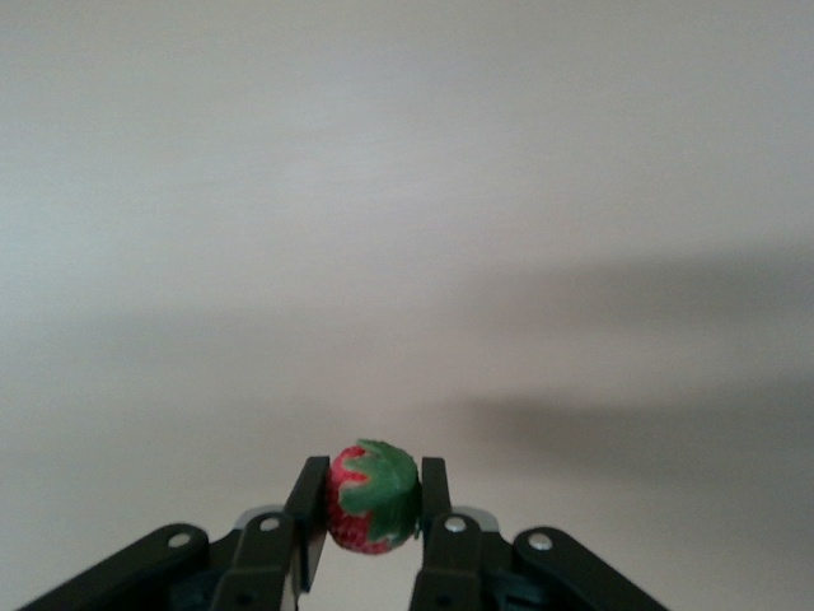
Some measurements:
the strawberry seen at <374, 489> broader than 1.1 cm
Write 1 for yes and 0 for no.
1

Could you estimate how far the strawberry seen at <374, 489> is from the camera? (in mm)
133

